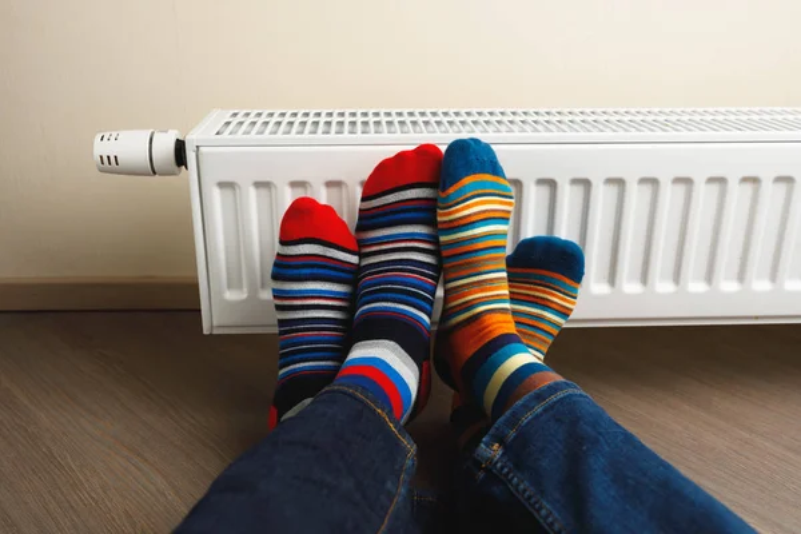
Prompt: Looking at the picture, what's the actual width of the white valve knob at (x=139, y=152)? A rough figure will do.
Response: 2 in.

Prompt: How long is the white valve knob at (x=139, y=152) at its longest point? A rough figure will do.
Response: 4 in.

